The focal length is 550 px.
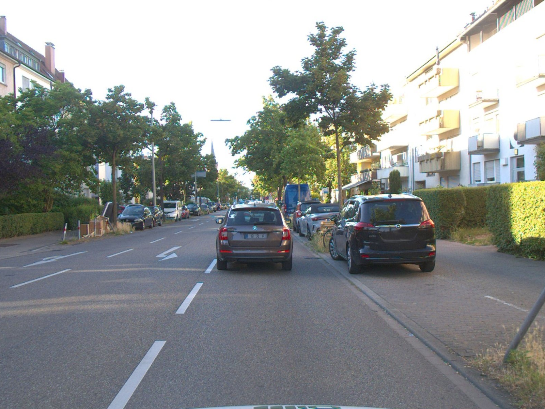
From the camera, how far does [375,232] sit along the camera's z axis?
1121 centimetres

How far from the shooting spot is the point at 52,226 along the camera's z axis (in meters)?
30.3

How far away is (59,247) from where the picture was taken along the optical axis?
22.2m

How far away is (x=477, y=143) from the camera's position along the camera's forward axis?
33.4m

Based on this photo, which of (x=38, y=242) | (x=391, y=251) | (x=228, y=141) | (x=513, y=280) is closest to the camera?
(x=513, y=280)

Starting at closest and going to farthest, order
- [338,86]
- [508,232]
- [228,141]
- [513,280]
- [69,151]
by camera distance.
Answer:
[513,280], [508,232], [338,86], [69,151], [228,141]

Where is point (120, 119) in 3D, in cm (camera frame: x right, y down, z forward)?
(-859, -458, 3093)

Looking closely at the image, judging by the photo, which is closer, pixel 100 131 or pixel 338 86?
pixel 338 86

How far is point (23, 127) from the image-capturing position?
1072 inches

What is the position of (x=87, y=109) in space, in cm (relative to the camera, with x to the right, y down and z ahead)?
(-1034, -503, 3055)

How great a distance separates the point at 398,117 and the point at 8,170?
37828 mm

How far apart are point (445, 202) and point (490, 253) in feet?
17.0

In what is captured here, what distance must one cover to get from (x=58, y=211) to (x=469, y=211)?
24.7 m

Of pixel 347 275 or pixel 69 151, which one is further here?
pixel 69 151

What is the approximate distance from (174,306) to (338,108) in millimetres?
12205

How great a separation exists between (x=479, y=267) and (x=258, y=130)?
125 feet

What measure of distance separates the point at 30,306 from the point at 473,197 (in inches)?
726

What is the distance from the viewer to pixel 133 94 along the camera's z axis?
3041cm

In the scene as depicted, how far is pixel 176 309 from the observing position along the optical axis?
7803 mm

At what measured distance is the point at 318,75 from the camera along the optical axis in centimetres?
1755

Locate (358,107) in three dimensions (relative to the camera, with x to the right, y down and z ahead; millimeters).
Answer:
(2769, -2983, 17749)

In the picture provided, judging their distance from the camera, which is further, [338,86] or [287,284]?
[338,86]

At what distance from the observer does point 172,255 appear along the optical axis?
51.6ft
